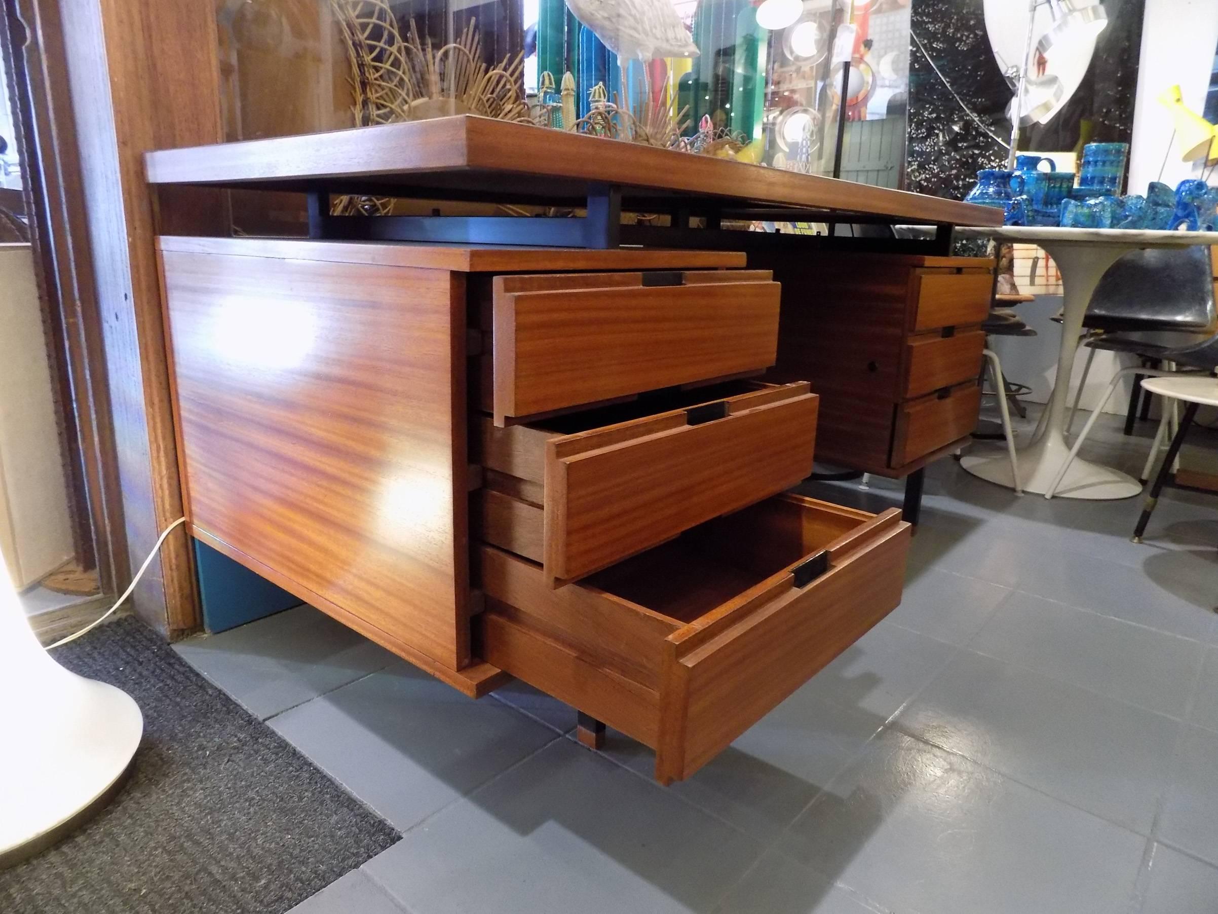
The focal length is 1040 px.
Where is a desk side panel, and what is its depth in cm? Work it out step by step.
Pixel: (330, 434)
Edge pixels: (250, 244), (444, 664)
Size in the image = sqrt((444 - 250)^2 + (664 - 244)^2) = 463 px
Physical size ≈ 53.7 cm
Depth = focal length * physical size / size in the image = 1040 * 53.7 / 463 = 120.6 cm
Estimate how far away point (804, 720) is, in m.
1.46
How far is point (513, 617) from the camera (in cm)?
113.9
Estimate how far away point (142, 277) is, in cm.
146.1
